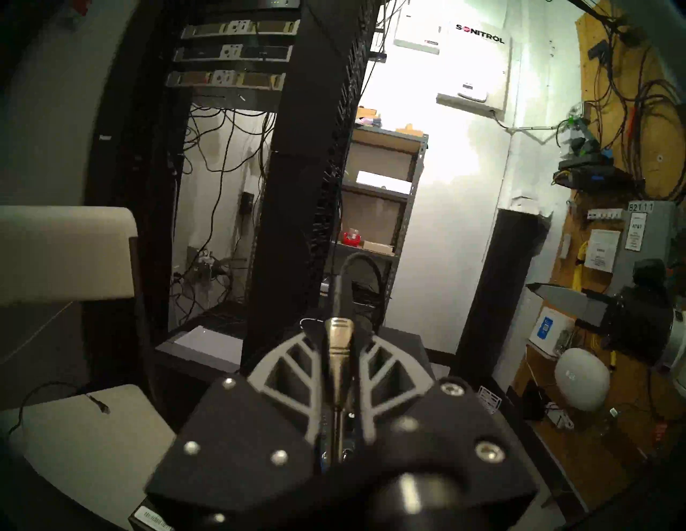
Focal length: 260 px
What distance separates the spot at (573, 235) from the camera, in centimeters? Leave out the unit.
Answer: 113.8
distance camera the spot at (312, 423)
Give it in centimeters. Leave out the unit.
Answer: 6.7
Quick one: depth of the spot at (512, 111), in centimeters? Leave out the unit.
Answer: 165.9
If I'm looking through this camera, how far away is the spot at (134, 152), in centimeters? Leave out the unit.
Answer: 73.1
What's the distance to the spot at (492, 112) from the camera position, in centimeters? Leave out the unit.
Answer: 168.4
